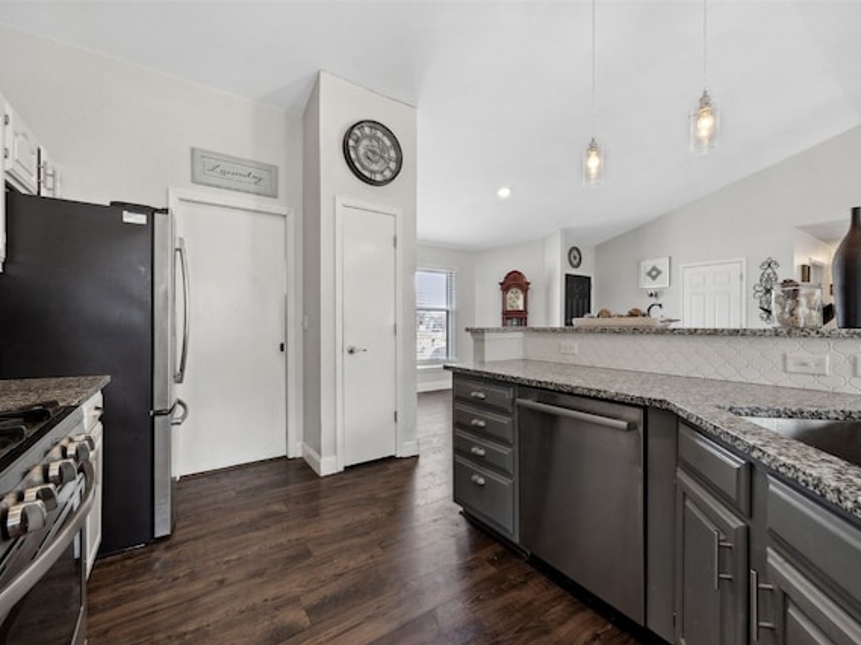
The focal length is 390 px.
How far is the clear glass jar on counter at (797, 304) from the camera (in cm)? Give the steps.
Opposite edges: (772, 306), (823, 306)
True span ≈ 20.1 cm
Span in the image = 823 - 772 = 51 px
Depth = focal length × true span / span in the image = 390 × 20.1 / 51 = 153.7 cm
